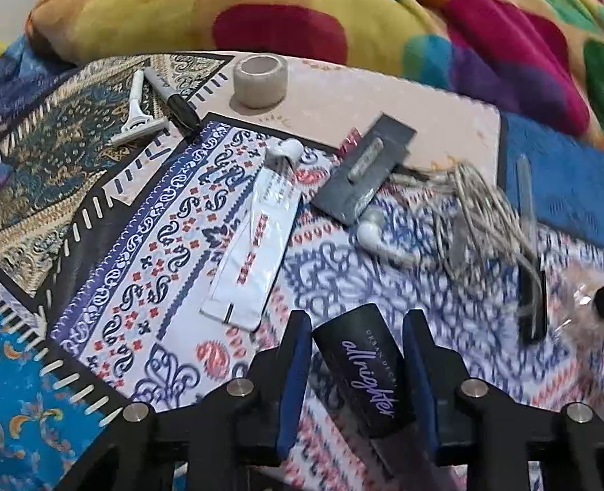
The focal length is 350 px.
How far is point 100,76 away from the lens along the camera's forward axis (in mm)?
268

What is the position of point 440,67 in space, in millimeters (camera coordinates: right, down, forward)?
(119, -160, 268)

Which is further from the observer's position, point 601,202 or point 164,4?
point 164,4

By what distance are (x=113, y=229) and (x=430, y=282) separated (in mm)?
164

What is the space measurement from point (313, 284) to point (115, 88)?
0.799 ft

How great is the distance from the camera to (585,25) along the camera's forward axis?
0.776ft

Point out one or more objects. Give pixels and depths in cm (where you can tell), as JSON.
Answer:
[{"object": "marker", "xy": [173, 96], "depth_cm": 21.5}, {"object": "patterned bed cover", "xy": [11, 380]}, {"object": "dark card", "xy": [366, 175], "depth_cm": 17.7}, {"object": "tape roll", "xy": [260, 82], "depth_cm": 20.4}, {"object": "black spray bottle", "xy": [369, 380], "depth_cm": 10.3}, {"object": "heaped blanket", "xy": [414, 5], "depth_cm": 27.1}]

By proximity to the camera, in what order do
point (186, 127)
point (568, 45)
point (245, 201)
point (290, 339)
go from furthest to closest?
point (568, 45) → point (186, 127) → point (245, 201) → point (290, 339)

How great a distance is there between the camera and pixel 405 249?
16.1cm

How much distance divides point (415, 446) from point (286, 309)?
7.6 cm

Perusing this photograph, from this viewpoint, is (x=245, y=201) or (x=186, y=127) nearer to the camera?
(x=245, y=201)

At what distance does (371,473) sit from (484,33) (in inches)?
13.64

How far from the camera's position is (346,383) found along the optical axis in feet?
0.352

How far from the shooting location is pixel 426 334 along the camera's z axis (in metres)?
0.097

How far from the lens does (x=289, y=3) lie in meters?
0.273

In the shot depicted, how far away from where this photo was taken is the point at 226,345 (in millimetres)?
140

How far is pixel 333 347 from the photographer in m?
0.109

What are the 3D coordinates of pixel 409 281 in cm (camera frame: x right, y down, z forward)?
(4.8, 1.6, 15.4)
